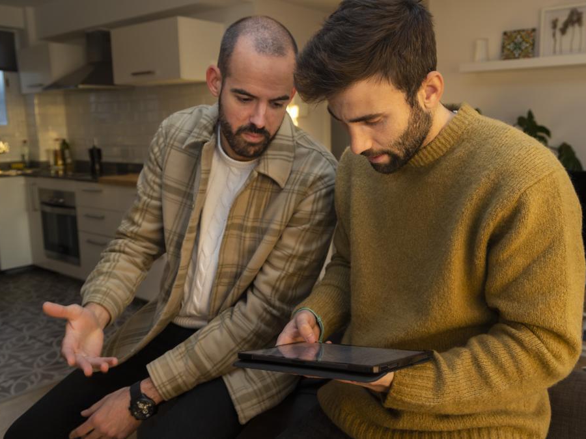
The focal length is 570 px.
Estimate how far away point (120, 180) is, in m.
4.266
